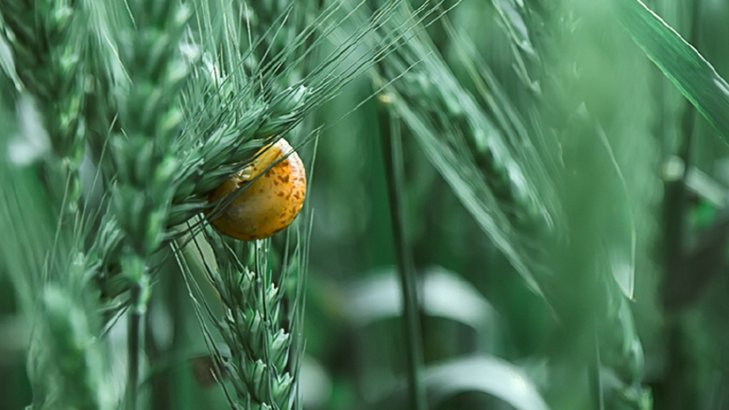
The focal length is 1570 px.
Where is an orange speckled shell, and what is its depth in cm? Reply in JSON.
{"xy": [260, 195], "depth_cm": 26.1}
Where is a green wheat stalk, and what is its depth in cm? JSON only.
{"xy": [155, 44], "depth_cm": 23.4}
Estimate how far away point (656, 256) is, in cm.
39.2
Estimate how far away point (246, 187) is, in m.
0.261
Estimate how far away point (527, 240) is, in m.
0.301
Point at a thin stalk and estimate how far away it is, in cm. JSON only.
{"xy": [411, 315], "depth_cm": 33.8}
